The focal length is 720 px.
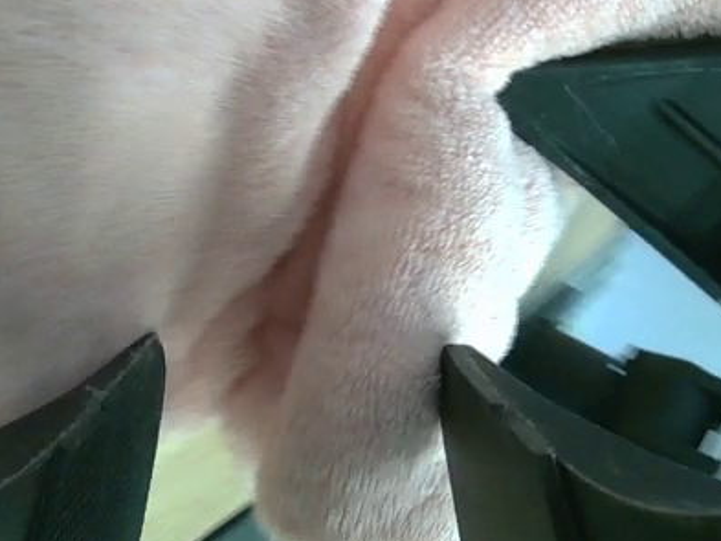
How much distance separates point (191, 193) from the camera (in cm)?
13.8

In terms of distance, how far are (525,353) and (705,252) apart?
1.152ft

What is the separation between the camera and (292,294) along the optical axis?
0.569 ft

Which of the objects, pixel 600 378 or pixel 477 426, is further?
pixel 600 378

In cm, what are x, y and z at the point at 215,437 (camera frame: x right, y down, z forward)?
(-4.6, 5.3, 22.6)

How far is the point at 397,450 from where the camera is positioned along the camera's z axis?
0.481 ft

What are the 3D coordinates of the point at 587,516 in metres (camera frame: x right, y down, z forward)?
(0.022, 0.023, 0.070)

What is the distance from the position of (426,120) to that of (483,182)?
17 millimetres

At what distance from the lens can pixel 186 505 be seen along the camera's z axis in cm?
23.1

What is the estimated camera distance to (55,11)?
102 millimetres

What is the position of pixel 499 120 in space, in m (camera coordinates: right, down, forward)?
(0.029, -0.031, 0.151)

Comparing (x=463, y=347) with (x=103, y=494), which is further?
(x=463, y=347)

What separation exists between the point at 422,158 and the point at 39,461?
0.313 ft

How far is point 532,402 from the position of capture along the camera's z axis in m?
0.107

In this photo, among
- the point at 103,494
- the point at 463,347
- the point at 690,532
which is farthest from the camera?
the point at 463,347

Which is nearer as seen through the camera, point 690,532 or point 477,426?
point 690,532

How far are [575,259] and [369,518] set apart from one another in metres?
0.473

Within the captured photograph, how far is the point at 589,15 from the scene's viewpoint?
0.140 meters

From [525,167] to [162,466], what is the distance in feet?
0.432

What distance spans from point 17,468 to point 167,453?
5.36 inches

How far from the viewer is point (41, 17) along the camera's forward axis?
0.333ft

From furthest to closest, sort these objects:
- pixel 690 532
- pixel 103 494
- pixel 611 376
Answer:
pixel 611 376 > pixel 103 494 > pixel 690 532

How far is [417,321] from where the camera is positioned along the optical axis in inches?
5.71
